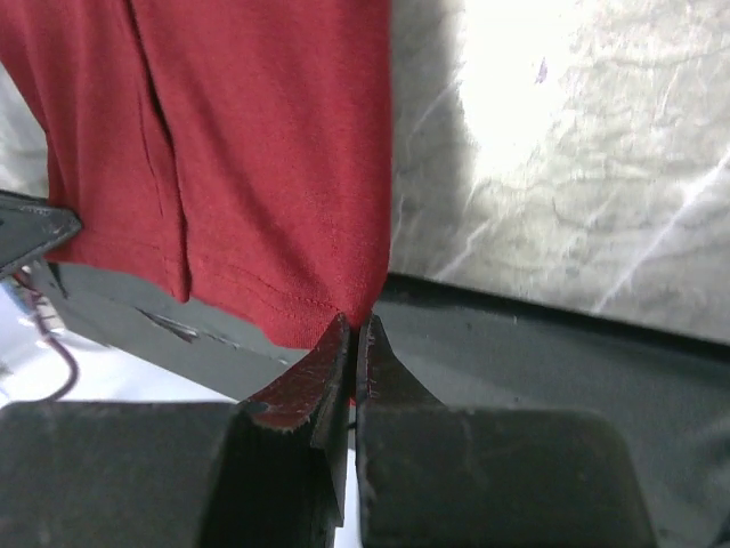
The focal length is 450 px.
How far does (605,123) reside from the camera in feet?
0.371

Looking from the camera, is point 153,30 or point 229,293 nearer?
point 153,30

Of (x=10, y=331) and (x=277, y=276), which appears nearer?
(x=277, y=276)

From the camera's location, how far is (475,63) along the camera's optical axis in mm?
121

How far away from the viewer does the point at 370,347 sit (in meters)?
0.111

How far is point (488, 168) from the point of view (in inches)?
5.29

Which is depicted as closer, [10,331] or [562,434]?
[562,434]

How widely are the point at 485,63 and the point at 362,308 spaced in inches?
3.21

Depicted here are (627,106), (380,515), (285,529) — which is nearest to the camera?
(380,515)

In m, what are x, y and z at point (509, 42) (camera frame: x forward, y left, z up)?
(0.115, -0.035, 0.059)

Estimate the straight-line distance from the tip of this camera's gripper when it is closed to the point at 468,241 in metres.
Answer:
0.047

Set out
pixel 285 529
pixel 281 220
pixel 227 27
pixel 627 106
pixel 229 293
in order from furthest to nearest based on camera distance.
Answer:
pixel 229 293 → pixel 281 220 → pixel 227 27 → pixel 627 106 → pixel 285 529

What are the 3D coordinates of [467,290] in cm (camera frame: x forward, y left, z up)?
(16.2, -3.4, -0.7)

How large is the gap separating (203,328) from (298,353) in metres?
0.071

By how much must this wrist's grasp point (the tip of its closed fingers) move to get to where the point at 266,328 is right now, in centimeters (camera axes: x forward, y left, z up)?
(5.1, 4.3, -0.7)

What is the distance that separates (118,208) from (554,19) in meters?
0.218

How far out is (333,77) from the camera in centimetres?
13.1

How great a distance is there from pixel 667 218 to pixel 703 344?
0.137ft

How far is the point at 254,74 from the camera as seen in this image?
0.150 meters

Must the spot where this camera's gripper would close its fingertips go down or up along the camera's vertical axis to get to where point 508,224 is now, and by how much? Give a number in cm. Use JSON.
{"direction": "up", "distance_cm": 3.3}

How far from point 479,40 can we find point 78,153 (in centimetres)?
20.6

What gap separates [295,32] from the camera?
0.132m

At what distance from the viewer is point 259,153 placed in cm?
16.5

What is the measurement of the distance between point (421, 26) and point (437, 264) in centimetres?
7.7

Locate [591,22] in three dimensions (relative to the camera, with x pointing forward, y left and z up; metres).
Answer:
(0.104, -0.051, 0.058)

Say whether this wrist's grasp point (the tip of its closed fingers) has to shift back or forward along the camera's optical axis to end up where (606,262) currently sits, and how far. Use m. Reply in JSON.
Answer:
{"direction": "back", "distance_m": 0.018}

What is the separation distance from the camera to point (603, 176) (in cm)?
11.9
